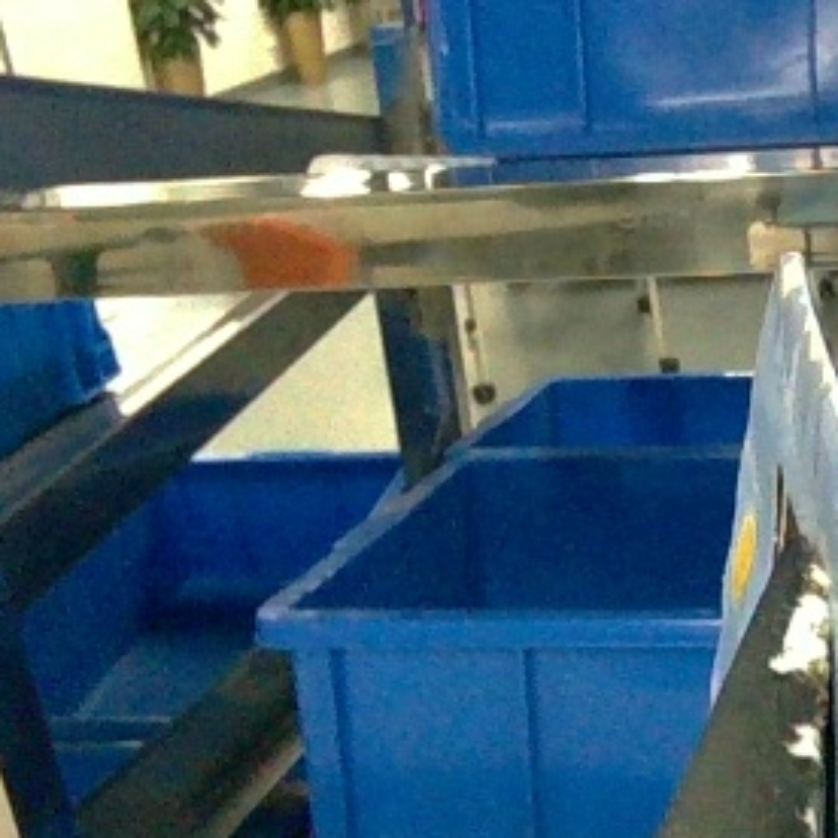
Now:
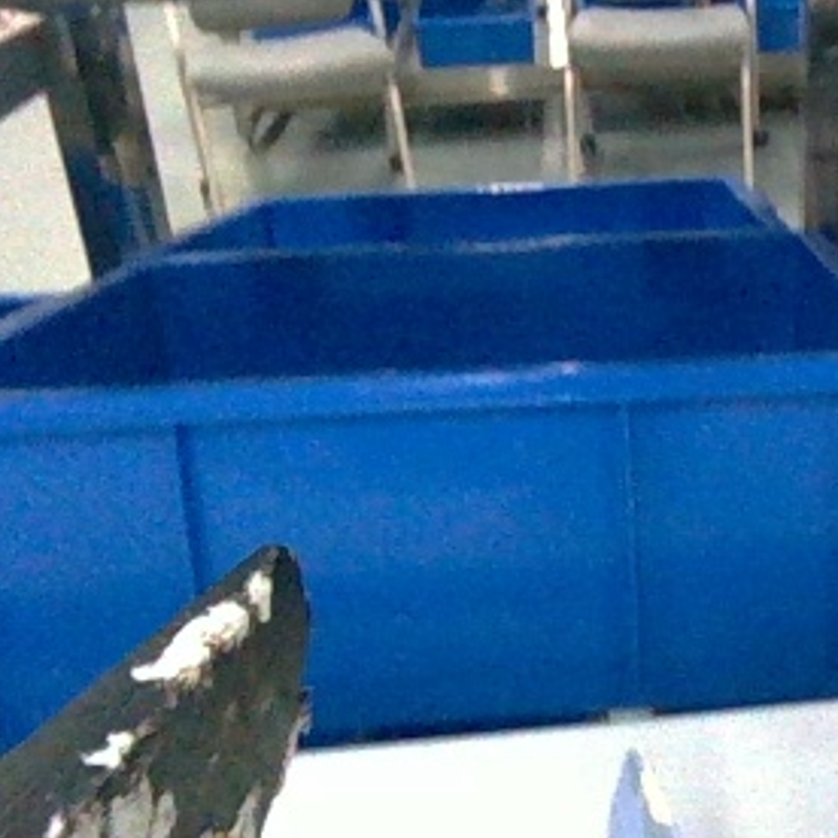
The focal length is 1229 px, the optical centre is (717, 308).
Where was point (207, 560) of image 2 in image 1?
[542, 760]
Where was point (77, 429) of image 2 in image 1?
[444, 646]
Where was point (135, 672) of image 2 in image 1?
on the gripper
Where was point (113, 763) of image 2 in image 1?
on the gripper
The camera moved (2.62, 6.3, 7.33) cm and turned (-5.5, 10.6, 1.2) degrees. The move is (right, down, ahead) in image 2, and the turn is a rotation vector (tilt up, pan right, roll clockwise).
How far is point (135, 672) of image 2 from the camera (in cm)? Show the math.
Same point in image 1: it moves with the camera, so can't triangulate
Depth ~ 8.1 cm
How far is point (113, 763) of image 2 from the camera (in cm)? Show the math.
Same point in image 1: it moves with the camera, so can't triangulate
Depth ~ 7.3 cm
